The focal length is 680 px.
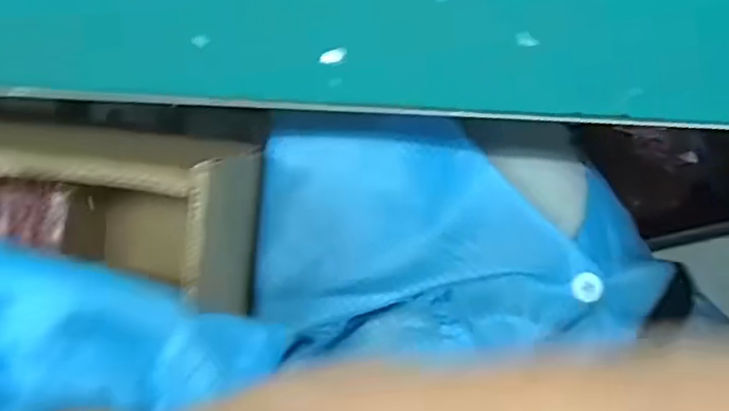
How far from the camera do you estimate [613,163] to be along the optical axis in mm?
917

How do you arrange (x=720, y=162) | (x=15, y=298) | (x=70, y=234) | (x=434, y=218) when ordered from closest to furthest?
(x=15, y=298)
(x=434, y=218)
(x=70, y=234)
(x=720, y=162)

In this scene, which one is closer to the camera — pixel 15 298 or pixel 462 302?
pixel 15 298

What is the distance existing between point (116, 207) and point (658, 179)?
0.68 metres

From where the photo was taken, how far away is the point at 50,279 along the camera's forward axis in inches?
6.24

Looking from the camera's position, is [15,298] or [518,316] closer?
[15,298]

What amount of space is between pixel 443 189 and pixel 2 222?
1.489 feet

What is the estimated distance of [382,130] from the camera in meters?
0.47

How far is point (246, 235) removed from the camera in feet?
1.60

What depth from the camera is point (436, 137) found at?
482 millimetres

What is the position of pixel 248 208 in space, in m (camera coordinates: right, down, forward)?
(-0.083, 0.000, 0.488)

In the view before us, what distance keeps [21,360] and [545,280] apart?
1.259 ft

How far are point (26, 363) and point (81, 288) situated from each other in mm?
19

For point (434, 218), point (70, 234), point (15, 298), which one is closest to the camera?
point (15, 298)

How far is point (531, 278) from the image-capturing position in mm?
481

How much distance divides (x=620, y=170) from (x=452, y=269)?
0.53 meters

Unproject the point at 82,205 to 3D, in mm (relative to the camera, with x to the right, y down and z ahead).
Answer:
(-282, -2, 675)

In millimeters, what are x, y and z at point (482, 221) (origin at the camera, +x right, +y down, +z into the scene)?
(80, 8, 476)

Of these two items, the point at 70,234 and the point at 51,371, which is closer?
the point at 51,371

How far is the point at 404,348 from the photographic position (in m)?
0.46

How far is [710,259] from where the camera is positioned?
114.0cm

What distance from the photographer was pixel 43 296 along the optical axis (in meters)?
0.16

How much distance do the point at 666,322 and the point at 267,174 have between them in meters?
0.30
